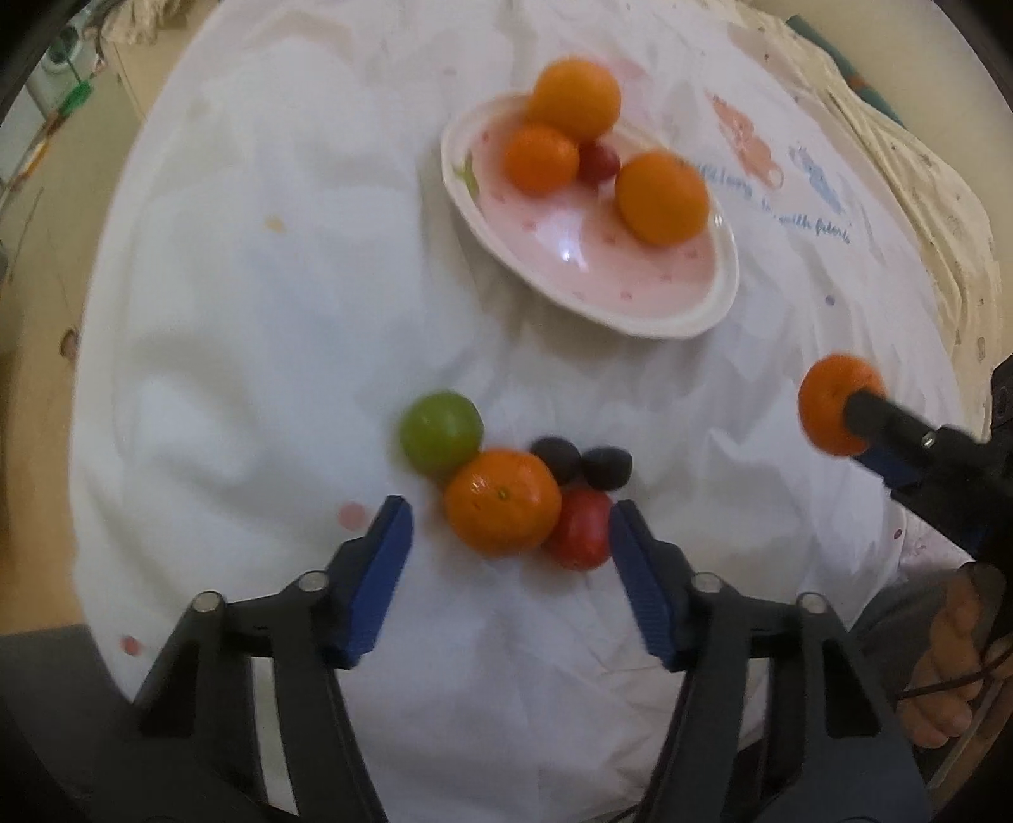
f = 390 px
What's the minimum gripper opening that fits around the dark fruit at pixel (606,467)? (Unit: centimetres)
2.3cm
